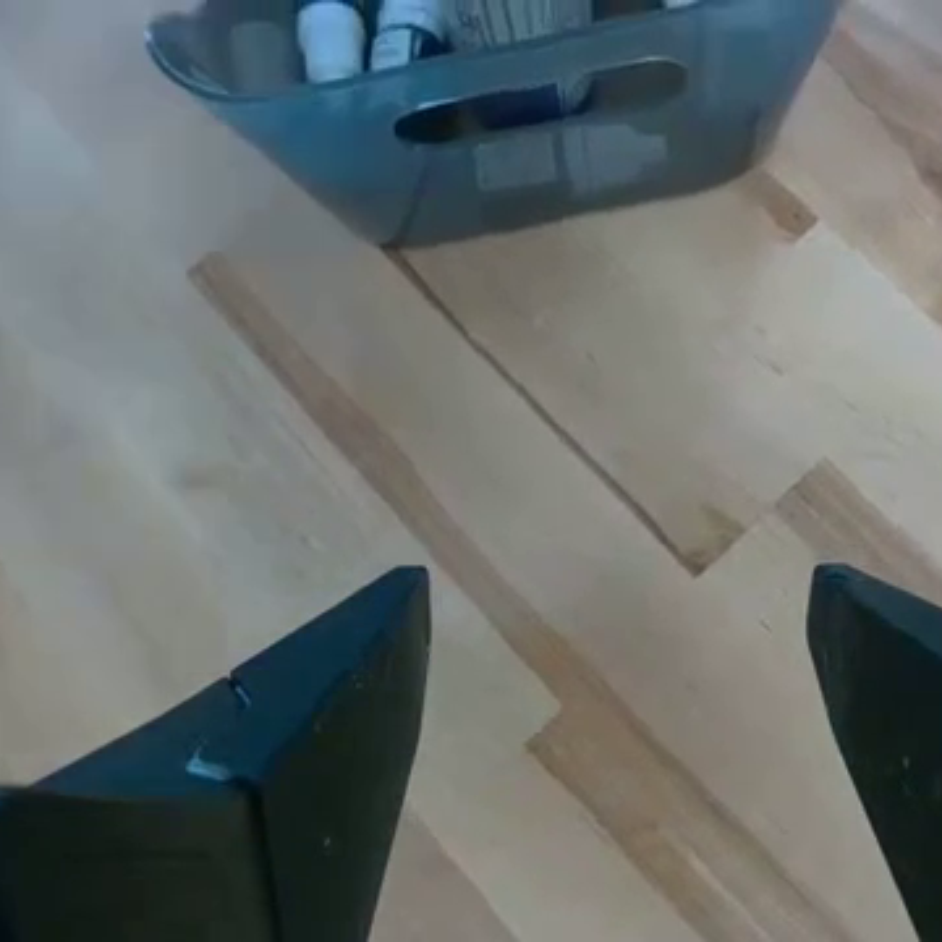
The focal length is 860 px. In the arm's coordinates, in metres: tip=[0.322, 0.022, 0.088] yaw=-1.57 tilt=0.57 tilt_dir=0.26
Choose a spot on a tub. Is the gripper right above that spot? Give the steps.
Tub: pixel (498, 77)
Spot straight below the gripper: (670, 623)
Gap right in the image ≈ -0.027 m
Gap up in the image ≈ 0.097 m
Image right, in the arm's axes = (cos(yaw), sin(yaw)) = (cos(-1.57), sin(-1.57)) = (0.001, -1.000)
Image up, in the arm's axes = (-sin(yaw), cos(yaw)) = (1.000, 0.001)
Move = gap right × image right + gap up × image up = -0.027 × (0.001, -1.000) + 0.097 × (1.000, 0.001) = (0.097, 0.027) m
Goal = tip + move = (0.322, 0.022) + (0.097, 0.027) = (0.419, 0.049) m
Distance to move = √(0.097² + 0.027²) = 0.101 m
Lined up (within 0.02 m)? 0.101 ≥ 0.02, so no
